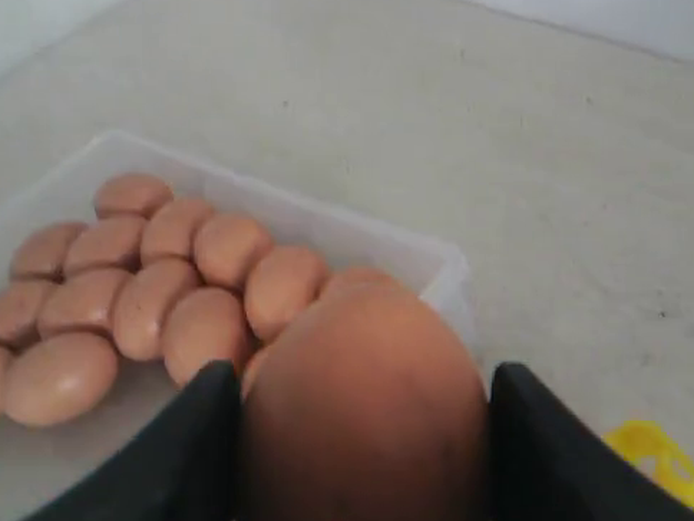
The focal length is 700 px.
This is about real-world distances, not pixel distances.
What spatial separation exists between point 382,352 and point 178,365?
0.787 ft

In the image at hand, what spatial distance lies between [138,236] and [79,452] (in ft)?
0.407

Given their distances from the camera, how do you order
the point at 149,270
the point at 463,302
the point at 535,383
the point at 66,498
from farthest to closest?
the point at 149,270 > the point at 463,302 > the point at 535,383 > the point at 66,498

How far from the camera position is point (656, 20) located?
397mm

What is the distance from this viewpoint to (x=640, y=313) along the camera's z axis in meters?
0.299

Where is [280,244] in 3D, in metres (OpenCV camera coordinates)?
(-0.035, -0.008, 0.377)

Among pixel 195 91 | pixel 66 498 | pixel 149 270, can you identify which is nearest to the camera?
pixel 66 498

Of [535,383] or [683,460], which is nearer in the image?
[535,383]

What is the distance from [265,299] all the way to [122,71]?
1.661 ft

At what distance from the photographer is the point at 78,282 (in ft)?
1.315

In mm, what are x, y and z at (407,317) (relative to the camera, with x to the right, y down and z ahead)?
(10, 9, 111)

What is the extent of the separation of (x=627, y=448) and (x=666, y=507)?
164 millimetres

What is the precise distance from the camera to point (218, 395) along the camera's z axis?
0.104 m

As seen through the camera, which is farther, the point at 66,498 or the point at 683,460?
the point at 683,460

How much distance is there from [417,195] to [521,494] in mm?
320

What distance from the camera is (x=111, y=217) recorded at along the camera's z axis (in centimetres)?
44.5

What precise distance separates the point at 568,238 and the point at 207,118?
0.352 m

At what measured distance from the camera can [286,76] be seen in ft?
1.936

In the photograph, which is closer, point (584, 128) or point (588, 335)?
point (588, 335)

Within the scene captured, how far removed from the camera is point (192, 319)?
13.37 inches

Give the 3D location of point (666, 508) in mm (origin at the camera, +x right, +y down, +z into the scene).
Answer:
(34, 26, 77)

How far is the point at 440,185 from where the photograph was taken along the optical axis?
16.15 inches

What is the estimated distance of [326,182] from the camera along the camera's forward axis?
0.457m
